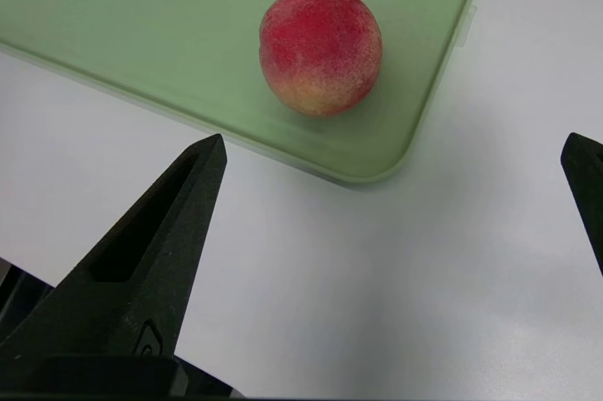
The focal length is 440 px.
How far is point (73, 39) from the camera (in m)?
0.34
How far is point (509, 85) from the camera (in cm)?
27.6
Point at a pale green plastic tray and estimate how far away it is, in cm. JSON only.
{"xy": [128, 0], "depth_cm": 34.0}
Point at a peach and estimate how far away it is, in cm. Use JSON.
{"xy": [319, 26], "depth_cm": 22.8}
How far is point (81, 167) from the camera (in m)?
0.32
